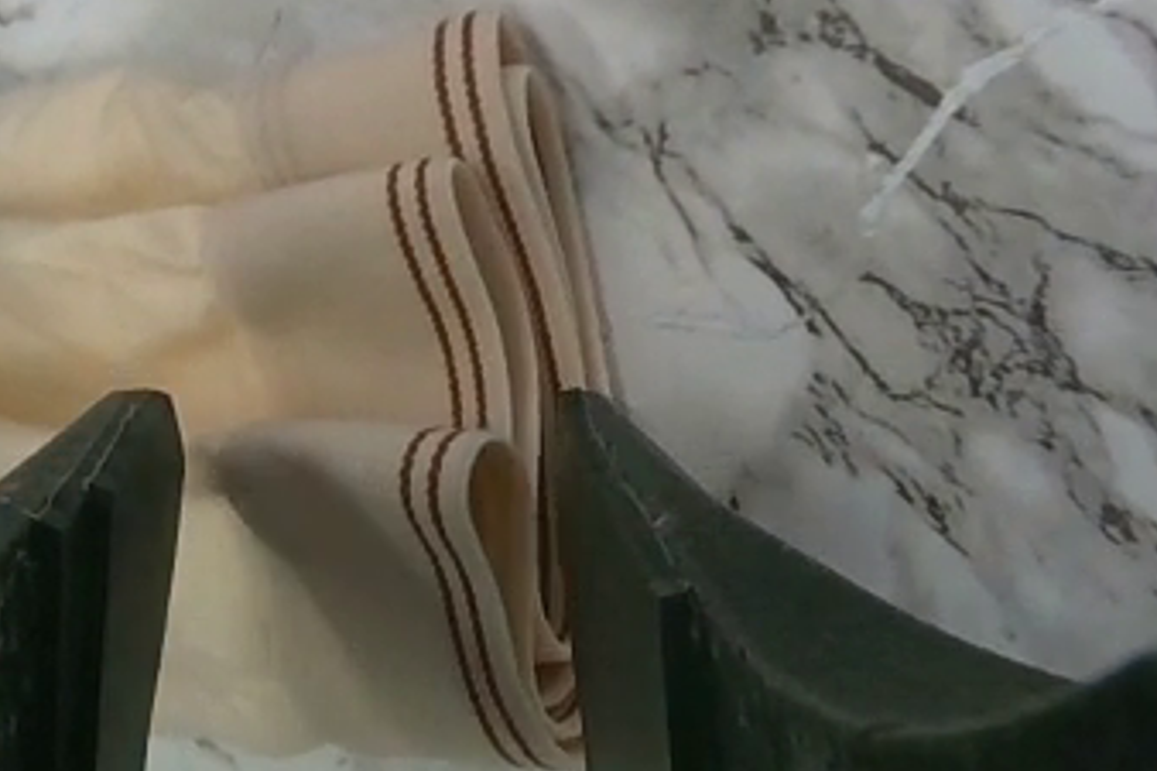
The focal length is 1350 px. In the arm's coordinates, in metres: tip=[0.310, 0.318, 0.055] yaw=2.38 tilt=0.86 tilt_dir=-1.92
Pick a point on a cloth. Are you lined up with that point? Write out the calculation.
Cloth: pixel (326, 251)
Spot straight below the gripper: (440, 387)
Offset right in the picture ≈ -0.014 m
Offset up in the picture ≈ 0.017 m
Picture right, in the arm's axes = (cos(yaw), sin(yaw)) = (cos(2.38), sin(2.38)) = (-0.724, 0.690)
Picture up, in the arm's axes = (-sin(yaw), cos(yaw)) = (-0.690, -0.724)
Move = offset right × picture right + offset up × picture up = -0.014 × (-0.724, 0.690) + 0.017 × (-0.690, -0.724) = (-0.002, -0.022) m
New position = tip + move = (0.310, 0.318) + (-0.002, -0.022) = (0.308, 0.296) m
Length of the move = √((-0.002)² + (-0.022)²) = 0.022 m
Lined up (within 0.02 m)? 0.022 ≥ 0.02, so no
